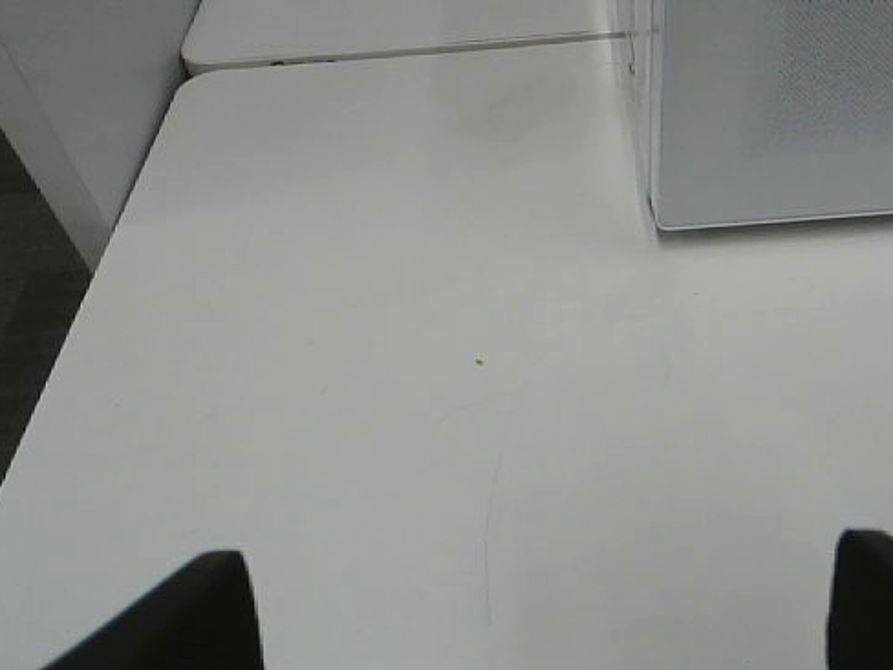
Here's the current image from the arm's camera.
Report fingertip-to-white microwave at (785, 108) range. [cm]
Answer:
40.9 centimetres
